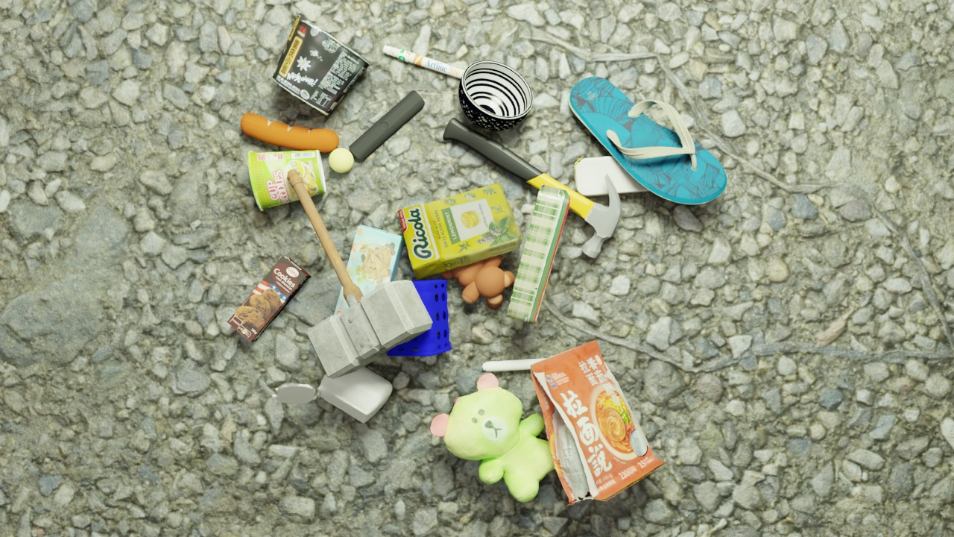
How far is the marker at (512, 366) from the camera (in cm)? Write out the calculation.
Opposite edges: (482, 363), (543, 360)
Physical size across the view ≈ 9.9 cm
Size in the image = √((543 − 482)² + (363 − 360)²) = 61 px
Focal length ≈ 680 px
Depth = focal length × physical size / size in the image = 680 × 9.9 / 61 = 110.4 cm
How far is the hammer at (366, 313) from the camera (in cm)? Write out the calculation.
Opposite edges: (292, 169), (376, 357)
Physical size across the view ≈ 31.2 cm
Size in the image = √((376 − 292)² + (357 − 169)²) = 206 px
Depth = focal length × physical size / size in the image = 680 × 31.2 / 206 = 103.0 cm
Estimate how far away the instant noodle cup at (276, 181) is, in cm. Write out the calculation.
Opposite edges: (249, 179), (325, 179)
Physical size across the view ≈ 12.1 cm
Size in the image = 325 − 249 = 76 px
Depth = focal length × physical size / size in the image = 680 × 12.1 / 76 = 108.3 cm
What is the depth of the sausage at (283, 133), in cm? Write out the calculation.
Opposite edges: (240, 125), (338, 144)
Physical size across the view ≈ 16.5 cm
Size in the image = √((338 − 240)² + (144 − 125)²) = 100 px
Depth = focal length × physical size / size in the image = 680 × 16.5 / 100 = 112.2 cm
